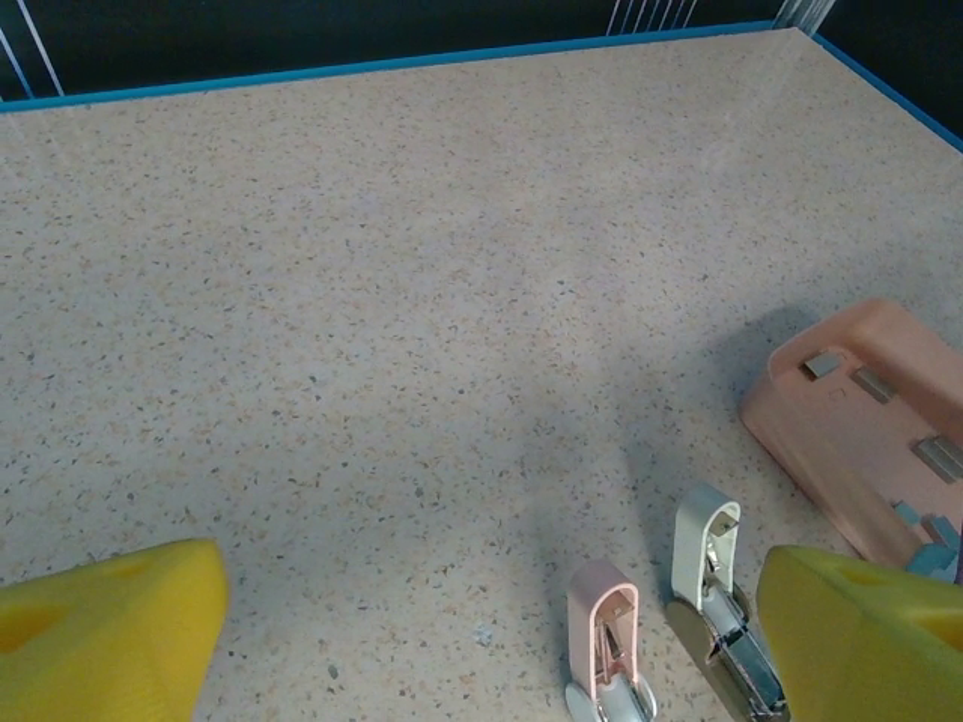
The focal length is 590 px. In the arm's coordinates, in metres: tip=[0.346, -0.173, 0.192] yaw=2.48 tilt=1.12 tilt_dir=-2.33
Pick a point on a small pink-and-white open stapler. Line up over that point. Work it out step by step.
Small pink-and-white open stapler: at (610, 644)
Spot straight below the gripper: (403, 703)
Gap right in the picture ≈ 0.076 m
Gap up in the picture ≈ 0.018 m
Picture right, in the arm's axes = (cos(yaw), sin(yaw)) = (cos(2.48), sin(2.48)) = (-0.789, 0.614)
Picture up, in the arm's axes = (-sin(yaw), cos(yaw)) = (-0.614, -0.789)
Move = gap right * picture right + gap up * picture up = 0.076 * (-0.789, 0.614) + 0.018 * (-0.614, -0.789) = (-0.071, 0.032) m
New position = tip + move = (0.346, -0.173) + (-0.071, 0.032) = (0.275, -0.141) m
Length of the move = sqrt((-0.071)^2 + 0.032^2) = 0.078 m
Lined up to begin with (within 0.02 m)? 0.078 >= 0.02, so no
